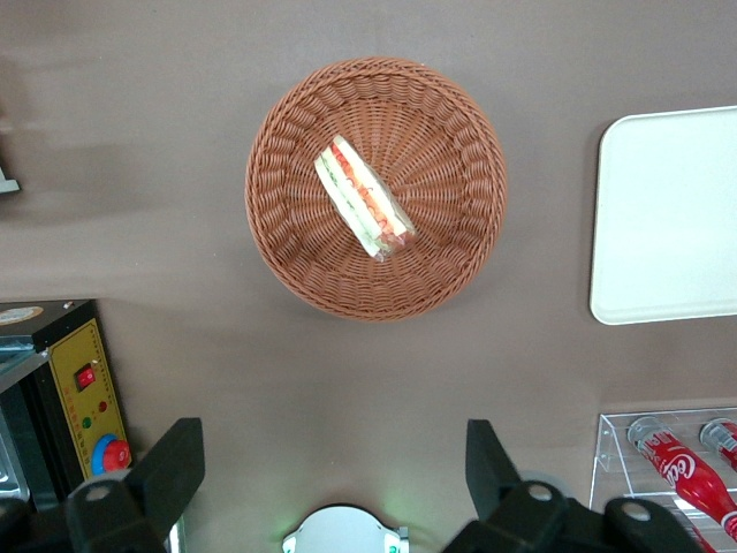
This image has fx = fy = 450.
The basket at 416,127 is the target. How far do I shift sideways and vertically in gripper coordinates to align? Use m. It's 0.066 m right and 0.171 m up.
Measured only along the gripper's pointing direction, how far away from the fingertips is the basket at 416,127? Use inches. Approximately 15.2 in.
